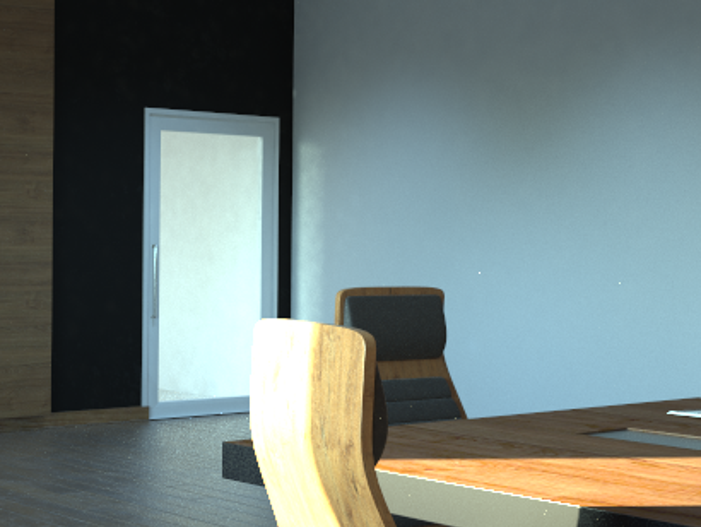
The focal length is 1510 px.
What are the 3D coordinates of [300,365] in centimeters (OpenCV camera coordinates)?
(-8, 16, 236)

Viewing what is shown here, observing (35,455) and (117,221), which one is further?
(117,221)

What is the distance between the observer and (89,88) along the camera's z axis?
10.1 m

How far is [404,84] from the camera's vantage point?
10.4 metres

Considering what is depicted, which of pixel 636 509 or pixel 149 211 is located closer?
pixel 636 509

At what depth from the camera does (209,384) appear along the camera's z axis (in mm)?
10840

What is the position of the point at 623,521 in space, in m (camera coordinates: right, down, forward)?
(0.45, 0.43, 2.57)

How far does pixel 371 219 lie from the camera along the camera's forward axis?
1066cm

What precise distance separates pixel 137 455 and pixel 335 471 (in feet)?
21.7

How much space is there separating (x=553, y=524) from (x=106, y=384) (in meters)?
7.80

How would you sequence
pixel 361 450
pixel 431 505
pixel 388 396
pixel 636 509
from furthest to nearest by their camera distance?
pixel 388 396 → pixel 431 505 → pixel 636 509 → pixel 361 450

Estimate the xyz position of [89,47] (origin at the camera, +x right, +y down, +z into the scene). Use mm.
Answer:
(-1751, -1453, 10074)

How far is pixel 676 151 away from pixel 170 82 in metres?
3.62

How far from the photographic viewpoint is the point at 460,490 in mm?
2847

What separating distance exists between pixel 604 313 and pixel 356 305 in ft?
17.0

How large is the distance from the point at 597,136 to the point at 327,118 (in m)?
2.46

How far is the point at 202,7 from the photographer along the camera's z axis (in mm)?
10710

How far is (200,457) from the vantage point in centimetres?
868

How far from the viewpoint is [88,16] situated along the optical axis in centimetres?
1007

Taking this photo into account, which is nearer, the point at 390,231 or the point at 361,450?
the point at 361,450

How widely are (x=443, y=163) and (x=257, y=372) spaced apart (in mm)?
7728

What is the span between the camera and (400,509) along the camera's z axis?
296 cm

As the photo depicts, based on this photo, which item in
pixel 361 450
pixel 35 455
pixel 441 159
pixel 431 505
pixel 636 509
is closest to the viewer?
pixel 361 450
